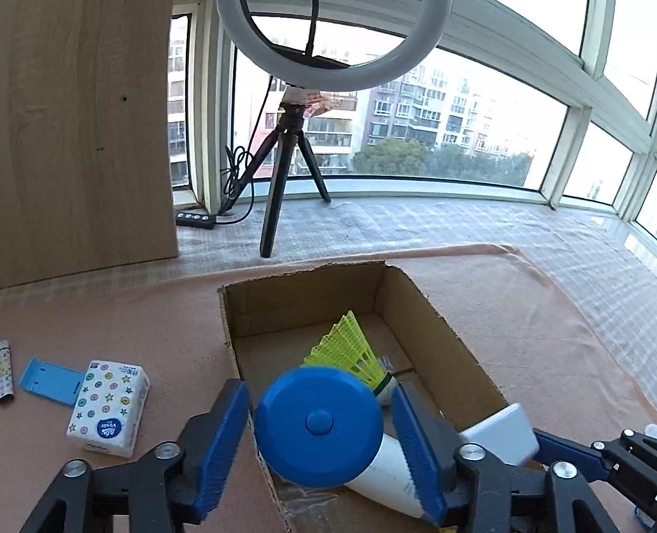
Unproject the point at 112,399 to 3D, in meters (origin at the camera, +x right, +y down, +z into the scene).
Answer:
(-0.164, 0.097, 0.197)

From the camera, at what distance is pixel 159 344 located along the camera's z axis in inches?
11.02

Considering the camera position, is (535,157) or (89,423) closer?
(89,423)

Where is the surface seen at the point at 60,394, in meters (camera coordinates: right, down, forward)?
(-0.242, 0.108, 0.208)

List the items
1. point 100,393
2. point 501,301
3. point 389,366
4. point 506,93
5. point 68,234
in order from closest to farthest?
point 100,393, point 389,366, point 68,234, point 501,301, point 506,93

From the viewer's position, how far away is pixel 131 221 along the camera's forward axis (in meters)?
0.350

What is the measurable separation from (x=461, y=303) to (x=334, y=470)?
13.15 inches

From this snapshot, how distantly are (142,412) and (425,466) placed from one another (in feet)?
0.789

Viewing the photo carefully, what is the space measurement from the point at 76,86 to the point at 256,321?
0.343m

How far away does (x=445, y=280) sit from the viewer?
422mm

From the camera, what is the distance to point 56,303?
29.6 cm

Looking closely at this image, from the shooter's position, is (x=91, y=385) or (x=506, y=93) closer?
(x=91, y=385)

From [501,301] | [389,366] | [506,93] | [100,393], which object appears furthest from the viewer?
[506,93]

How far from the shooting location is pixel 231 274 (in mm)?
371

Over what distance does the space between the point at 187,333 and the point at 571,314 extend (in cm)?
51.6

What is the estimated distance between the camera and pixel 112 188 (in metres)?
0.324

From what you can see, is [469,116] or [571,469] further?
[469,116]

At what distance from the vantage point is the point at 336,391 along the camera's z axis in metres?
0.110

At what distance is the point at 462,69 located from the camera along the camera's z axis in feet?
1.777

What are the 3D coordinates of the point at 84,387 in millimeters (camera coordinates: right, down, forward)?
(-196, 92, 199)

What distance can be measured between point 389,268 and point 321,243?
0.156 m

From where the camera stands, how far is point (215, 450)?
7.6 cm

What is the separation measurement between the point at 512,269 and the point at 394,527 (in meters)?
0.426
